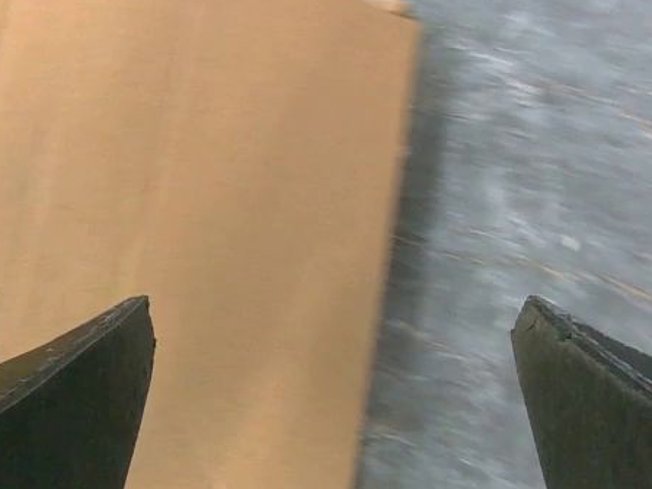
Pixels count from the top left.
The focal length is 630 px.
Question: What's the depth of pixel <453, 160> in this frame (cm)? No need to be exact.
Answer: ~24 cm

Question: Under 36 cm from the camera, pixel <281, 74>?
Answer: Yes

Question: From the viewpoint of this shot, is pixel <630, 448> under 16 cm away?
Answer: Yes

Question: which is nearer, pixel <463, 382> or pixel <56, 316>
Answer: Pixel <56, 316>

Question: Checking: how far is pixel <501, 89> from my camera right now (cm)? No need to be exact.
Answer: ~24 cm

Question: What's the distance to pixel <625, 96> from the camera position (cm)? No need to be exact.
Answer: ~23 cm

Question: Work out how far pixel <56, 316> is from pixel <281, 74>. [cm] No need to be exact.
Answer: ~10 cm

